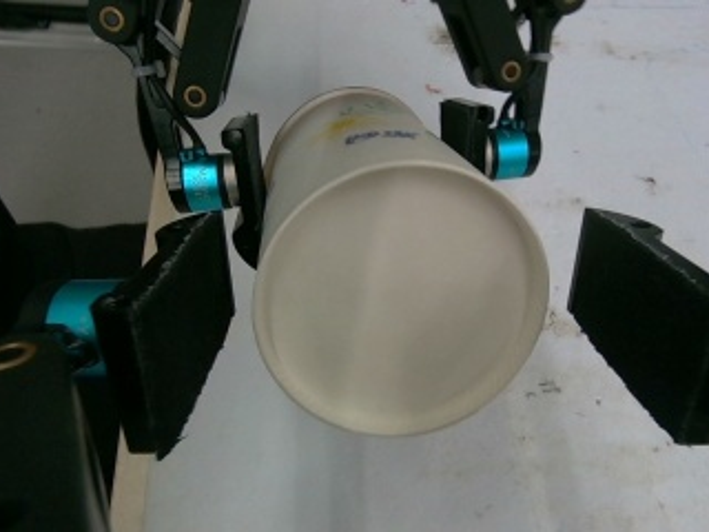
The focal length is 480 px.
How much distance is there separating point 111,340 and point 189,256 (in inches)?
0.87

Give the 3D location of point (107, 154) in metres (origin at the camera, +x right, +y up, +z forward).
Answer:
(-0.548, 0.248, 1.072)

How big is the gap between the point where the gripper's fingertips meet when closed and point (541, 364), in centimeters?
12.4

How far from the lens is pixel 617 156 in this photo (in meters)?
0.276

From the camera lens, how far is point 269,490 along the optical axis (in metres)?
0.177

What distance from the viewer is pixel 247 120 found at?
120 millimetres

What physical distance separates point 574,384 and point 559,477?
4.0 centimetres

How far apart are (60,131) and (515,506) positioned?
1.235 metres

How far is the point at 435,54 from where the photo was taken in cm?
31.3

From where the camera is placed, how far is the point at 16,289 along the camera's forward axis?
30.5 centimetres

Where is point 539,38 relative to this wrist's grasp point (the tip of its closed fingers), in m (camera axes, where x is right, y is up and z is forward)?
(0.036, 0.064, 0.008)

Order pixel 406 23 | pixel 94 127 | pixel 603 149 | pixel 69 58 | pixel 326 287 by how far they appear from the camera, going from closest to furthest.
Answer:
pixel 326 287 → pixel 603 149 → pixel 406 23 → pixel 94 127 → pixel 69 58

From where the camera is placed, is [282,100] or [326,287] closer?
[326,287]

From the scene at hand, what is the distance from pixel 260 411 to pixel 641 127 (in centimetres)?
27.5

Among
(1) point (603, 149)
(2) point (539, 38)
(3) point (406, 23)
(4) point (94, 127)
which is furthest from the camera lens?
(4) point (94, 127)

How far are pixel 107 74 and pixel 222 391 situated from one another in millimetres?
1270

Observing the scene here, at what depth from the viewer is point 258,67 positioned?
297mm

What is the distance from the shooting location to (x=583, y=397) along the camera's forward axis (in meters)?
0.201

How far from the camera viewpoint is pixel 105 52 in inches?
48.89

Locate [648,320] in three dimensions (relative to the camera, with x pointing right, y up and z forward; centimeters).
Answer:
(4.9, -0.9, 7.8)

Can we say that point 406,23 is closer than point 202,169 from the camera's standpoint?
No

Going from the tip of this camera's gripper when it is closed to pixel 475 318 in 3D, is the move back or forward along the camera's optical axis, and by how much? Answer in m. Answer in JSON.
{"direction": "back", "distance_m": 0.027}

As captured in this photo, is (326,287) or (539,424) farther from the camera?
(539,424)

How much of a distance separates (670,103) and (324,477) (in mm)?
308

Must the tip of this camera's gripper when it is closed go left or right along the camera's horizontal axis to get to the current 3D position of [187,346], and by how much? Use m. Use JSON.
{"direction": "left", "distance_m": 0.040}

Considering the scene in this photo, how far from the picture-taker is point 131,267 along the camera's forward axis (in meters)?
0.341

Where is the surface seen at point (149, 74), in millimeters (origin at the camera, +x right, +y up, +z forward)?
(-49, 46, 116)
